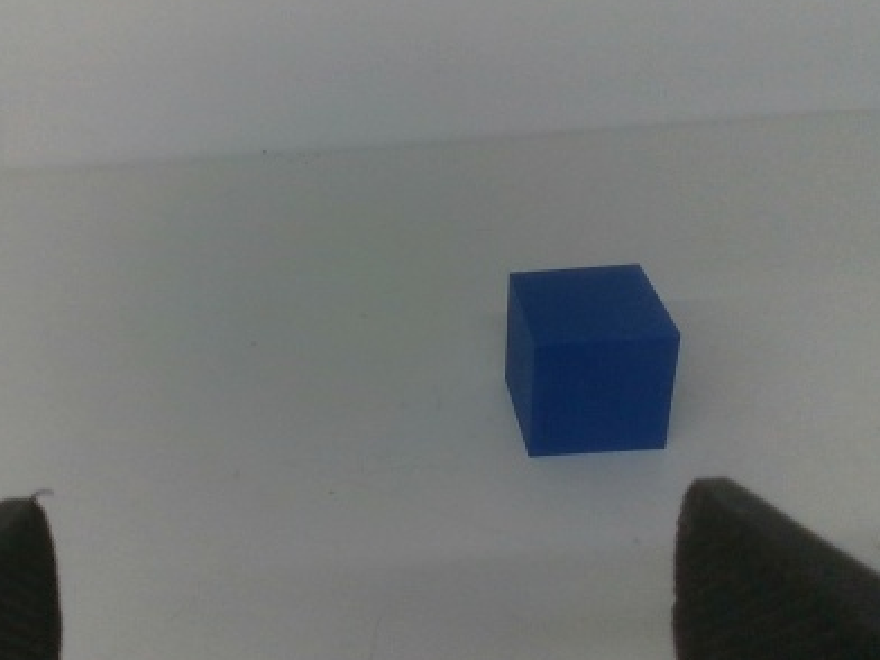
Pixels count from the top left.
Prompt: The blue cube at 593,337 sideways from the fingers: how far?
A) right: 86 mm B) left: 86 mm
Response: A

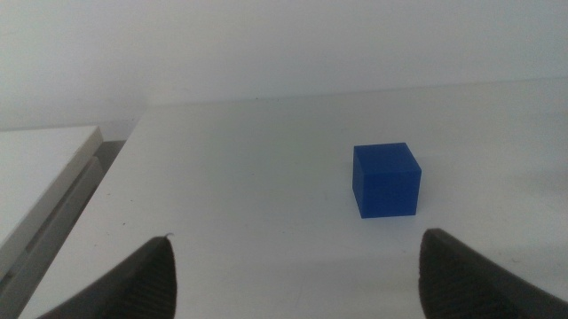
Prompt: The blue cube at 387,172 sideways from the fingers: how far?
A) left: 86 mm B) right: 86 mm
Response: B

